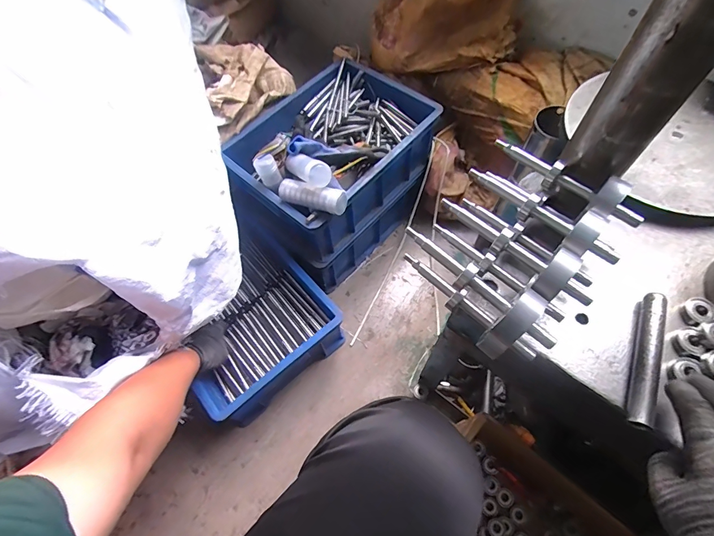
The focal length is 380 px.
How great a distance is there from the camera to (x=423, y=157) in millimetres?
887

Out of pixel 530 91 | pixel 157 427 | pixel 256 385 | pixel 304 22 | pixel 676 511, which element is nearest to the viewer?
pixel 676 511

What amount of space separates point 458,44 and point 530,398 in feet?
2.62

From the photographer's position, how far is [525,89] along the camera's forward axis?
83.4 cm

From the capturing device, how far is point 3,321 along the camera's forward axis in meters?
0.44

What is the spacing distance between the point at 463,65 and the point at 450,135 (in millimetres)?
162

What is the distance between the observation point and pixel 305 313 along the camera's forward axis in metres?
0.80

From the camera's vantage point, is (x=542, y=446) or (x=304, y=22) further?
(x=304, y=22)

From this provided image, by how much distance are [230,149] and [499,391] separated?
0.75 m

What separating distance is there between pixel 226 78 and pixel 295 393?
710 millimetres

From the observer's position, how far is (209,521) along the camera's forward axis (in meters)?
0.73

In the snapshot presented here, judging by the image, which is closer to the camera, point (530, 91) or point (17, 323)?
point (17, 323)

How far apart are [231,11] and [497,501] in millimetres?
1543

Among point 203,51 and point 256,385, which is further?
point 203,51

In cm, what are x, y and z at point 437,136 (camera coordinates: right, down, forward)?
(19.8, -32.3, 93.0)

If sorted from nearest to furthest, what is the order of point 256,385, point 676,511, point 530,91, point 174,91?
point 676,511 → point 174,91 → point 256,385 → point 530,91

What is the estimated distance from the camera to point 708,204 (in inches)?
17.65

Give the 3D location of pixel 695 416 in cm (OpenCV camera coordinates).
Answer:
(27.6, 12.1, 30.9)

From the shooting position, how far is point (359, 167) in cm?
72.6

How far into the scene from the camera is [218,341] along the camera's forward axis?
0.76 m

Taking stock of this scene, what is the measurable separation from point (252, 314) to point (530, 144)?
0.65 meters

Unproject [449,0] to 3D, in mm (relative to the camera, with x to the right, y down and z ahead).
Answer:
(196, -568, 805)

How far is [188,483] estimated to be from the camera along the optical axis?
73.9 cm
